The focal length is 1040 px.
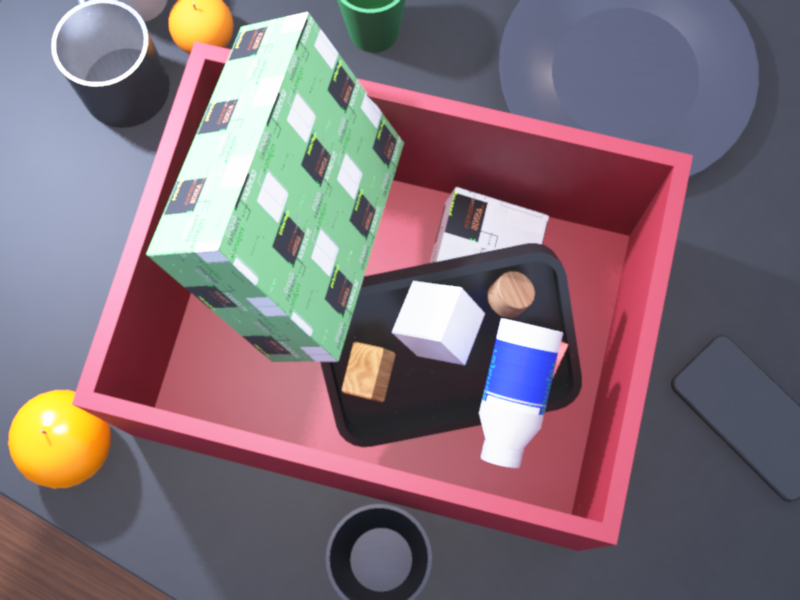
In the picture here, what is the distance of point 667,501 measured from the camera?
894mm

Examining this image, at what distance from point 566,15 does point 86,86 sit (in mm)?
457

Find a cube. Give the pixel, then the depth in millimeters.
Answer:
(438, 322), 771 millimeters

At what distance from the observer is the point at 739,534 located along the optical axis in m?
0.886

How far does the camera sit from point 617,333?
0.877 m

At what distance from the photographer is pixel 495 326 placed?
84.5cm

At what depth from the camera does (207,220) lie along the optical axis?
67.4 centimetres

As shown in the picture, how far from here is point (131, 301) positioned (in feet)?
2.578

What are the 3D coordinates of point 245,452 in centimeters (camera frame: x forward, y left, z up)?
(76.8, 11.5, -11.3)

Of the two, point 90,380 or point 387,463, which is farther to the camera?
point 387,463

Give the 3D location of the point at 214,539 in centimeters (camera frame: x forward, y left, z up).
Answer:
(88.9, 15.9, -20.5)

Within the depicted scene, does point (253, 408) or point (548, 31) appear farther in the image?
point (548, 31)

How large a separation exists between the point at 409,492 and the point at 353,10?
437 mm

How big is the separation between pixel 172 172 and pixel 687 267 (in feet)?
1.534

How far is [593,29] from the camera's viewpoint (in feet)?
3.305

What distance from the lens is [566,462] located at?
2.953 ft

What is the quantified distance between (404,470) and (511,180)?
26.8cm

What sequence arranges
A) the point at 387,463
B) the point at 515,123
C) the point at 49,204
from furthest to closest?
the point at 49,204 > the point at 387,463 > the point at 515,123

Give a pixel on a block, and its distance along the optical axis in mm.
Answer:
(368, 372), 812 mm
